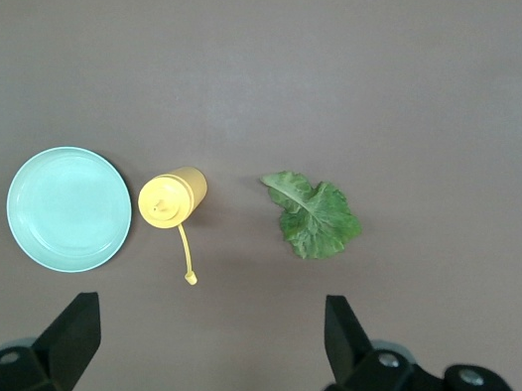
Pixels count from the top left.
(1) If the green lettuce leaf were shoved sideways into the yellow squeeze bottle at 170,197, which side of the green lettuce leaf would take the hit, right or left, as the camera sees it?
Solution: Left.
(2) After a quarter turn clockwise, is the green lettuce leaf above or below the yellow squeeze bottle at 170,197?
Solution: Below.
